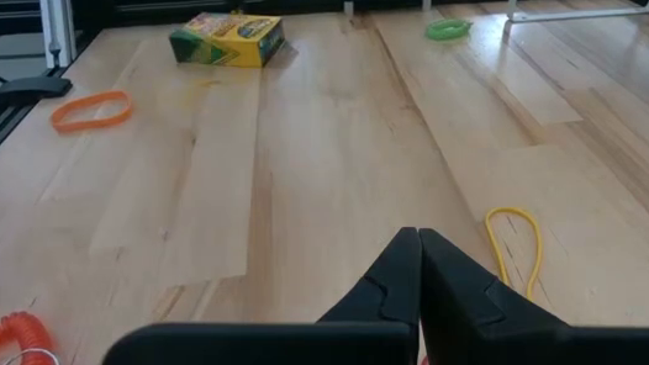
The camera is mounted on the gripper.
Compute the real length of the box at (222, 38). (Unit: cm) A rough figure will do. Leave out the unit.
11

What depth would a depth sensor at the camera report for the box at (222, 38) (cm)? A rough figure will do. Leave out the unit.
40

